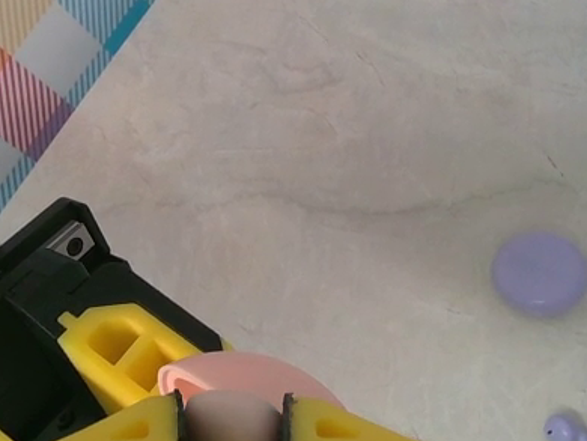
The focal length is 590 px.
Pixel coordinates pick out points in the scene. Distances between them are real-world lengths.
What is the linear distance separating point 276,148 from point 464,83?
0.516 feet

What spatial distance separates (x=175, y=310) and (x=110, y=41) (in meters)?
0.701

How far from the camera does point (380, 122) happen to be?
47.4 centimetres

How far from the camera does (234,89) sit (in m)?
0.571

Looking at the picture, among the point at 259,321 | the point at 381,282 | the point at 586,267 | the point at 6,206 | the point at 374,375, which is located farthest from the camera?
the point at 6,206

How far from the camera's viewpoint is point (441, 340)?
0.377m

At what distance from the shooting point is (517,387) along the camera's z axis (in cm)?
34.7

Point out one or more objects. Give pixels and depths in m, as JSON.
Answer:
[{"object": "pink earbud", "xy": [232, 438], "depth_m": 0.086}]

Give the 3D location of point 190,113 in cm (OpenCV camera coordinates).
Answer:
(-10.4, -10.7, 58.4)

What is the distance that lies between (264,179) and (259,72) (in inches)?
4.93

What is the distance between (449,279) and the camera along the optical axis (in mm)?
393

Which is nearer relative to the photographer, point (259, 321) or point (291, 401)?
point (291, 401)

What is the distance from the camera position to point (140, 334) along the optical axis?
0.138m

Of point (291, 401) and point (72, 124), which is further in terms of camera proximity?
point (72, 124)

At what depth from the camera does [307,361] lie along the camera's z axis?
40.9 centimetres

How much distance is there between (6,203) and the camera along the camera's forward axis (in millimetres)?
663

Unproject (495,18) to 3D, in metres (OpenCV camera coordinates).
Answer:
(0.154, -0.155, 0.470)

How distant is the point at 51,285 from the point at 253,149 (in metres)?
0.386
